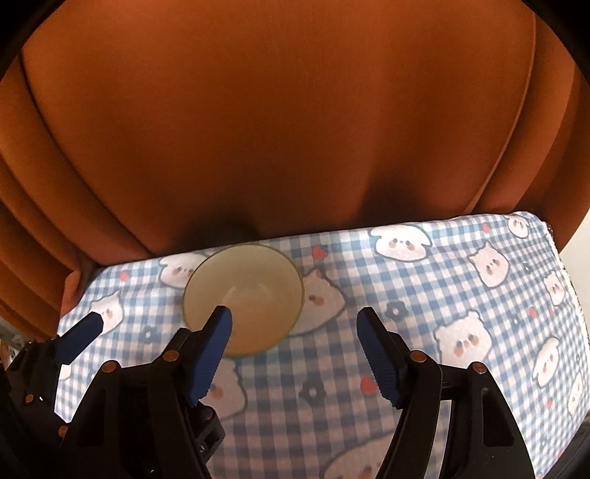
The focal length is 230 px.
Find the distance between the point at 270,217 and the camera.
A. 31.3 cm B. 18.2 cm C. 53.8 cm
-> A
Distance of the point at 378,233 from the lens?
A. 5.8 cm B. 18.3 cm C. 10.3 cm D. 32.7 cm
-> D
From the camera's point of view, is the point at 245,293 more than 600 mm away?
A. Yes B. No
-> B
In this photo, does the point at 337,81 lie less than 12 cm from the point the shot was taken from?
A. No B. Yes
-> A
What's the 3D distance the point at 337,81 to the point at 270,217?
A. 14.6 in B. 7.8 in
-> B
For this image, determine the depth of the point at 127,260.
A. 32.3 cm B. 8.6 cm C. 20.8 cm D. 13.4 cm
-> A
